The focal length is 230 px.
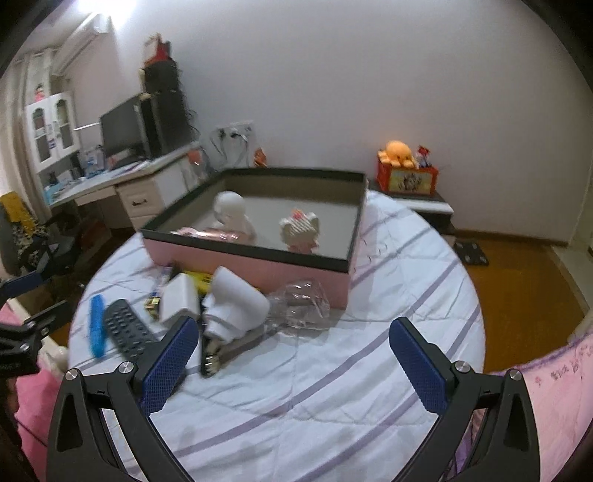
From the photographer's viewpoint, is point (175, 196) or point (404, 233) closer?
point (404, 233)

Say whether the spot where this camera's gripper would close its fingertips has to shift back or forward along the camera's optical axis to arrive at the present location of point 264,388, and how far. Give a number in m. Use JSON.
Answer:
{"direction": "forward", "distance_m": 0.025}

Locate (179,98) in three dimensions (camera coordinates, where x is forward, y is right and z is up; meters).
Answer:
(1.006, -0.669, 0.930)

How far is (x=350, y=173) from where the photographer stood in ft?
1.172

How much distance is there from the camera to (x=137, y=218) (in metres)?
1.056

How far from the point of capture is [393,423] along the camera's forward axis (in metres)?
0.117

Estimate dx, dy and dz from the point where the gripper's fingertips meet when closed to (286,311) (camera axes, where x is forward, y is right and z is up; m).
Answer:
(0.079, -0.006, -0.017)

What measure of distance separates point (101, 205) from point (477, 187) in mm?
3365

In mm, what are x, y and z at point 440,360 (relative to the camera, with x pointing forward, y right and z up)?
(65, 55, -40)

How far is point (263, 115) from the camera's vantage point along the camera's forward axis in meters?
1.166

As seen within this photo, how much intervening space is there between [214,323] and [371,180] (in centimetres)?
137.1

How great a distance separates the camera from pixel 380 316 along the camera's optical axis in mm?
199

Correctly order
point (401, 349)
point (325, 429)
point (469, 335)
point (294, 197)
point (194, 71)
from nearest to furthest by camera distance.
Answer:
point (401, 349) < point (325, 429) < point (469, 335) < point (294, 197) < point (194, 71)

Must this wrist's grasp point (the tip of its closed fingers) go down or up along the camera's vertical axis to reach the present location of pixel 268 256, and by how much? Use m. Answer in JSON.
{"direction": "up", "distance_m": 0.034}

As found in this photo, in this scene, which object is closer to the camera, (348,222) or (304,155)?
(348,222)

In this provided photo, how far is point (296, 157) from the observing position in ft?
4.295

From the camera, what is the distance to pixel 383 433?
0.112m

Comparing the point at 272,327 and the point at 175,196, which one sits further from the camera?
the point at 175,196

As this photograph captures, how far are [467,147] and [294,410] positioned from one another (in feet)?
5.460

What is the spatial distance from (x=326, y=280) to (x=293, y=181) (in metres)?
0.251

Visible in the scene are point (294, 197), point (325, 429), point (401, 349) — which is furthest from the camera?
point (294, 197)

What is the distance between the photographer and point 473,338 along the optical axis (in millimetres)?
157

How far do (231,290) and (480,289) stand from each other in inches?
57.35

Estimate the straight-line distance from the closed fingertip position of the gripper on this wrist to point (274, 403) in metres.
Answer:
0.077

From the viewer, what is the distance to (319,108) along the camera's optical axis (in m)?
1.101

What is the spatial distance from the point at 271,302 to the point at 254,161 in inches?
48.04

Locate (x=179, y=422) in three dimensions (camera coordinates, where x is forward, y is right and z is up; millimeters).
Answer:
(126, -88, -131)
